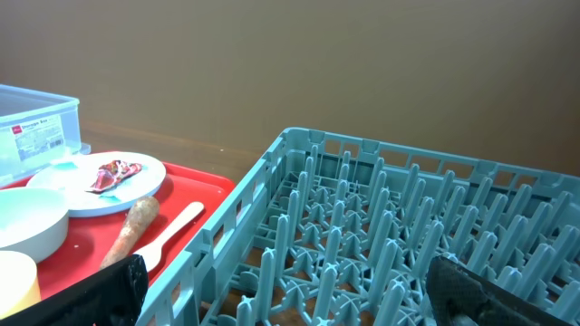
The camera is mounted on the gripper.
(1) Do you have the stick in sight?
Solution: yes
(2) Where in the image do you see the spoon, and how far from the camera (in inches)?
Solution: (172, 230), 15 inches
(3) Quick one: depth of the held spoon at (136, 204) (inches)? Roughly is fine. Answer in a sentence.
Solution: No held spoon in view, so I can't say.
